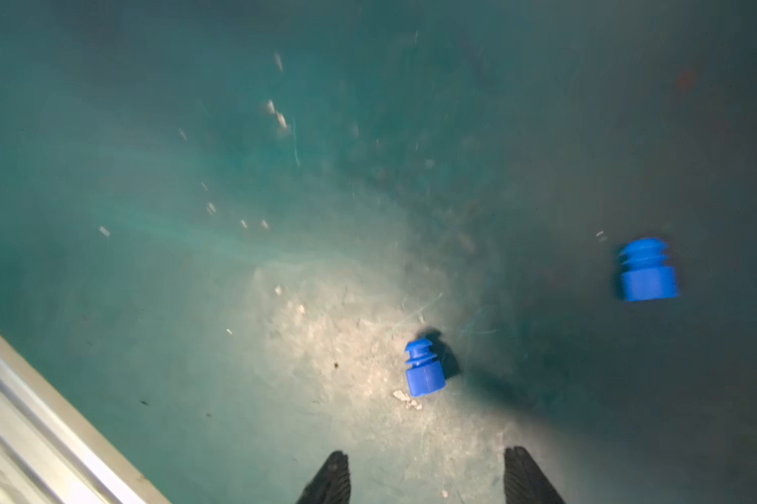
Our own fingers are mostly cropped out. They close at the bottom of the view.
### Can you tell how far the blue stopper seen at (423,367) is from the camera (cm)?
14 cm.

